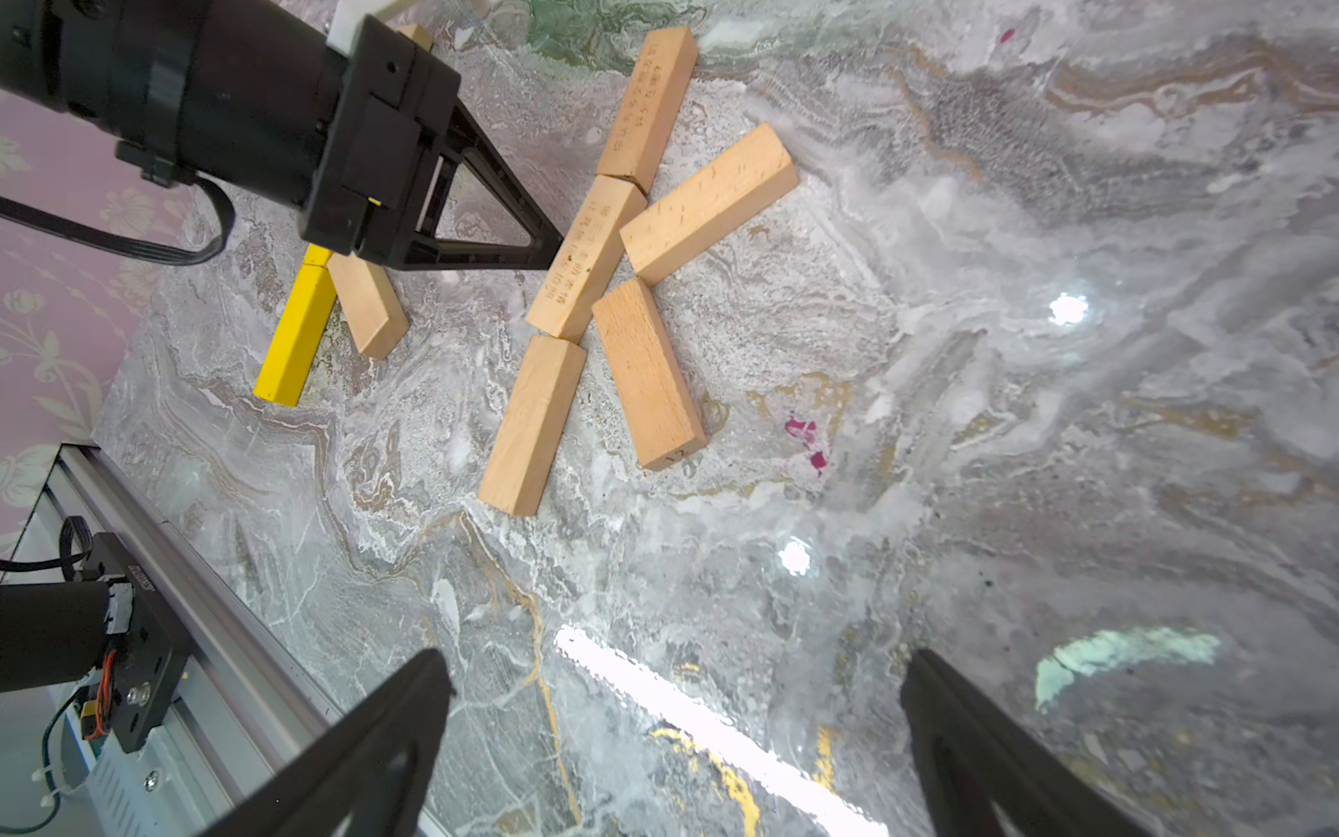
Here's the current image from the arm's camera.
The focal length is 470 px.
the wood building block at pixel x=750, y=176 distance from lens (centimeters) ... 18.9
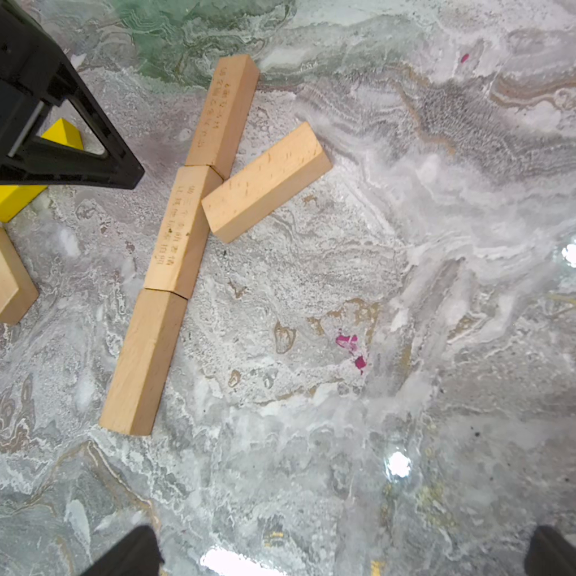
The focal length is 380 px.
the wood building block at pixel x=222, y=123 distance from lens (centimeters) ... 23.3
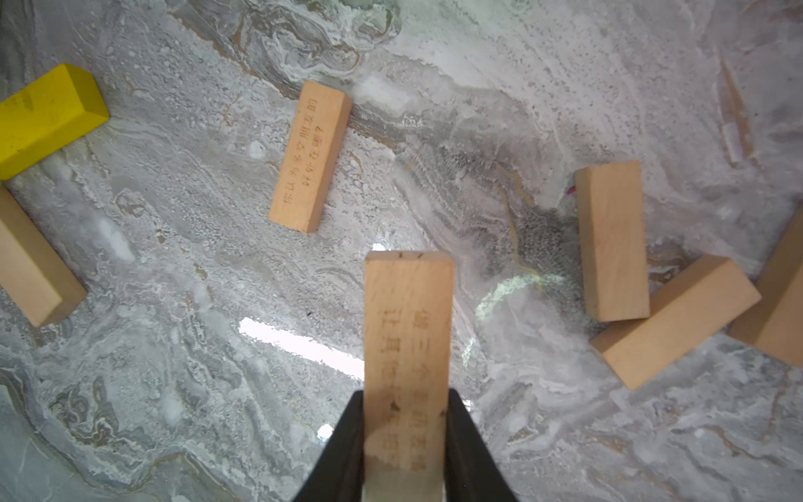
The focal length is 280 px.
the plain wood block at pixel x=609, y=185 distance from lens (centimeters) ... 14.2
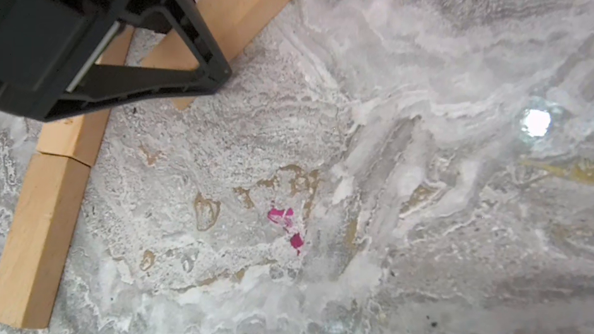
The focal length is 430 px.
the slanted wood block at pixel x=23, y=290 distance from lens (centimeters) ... 19.1
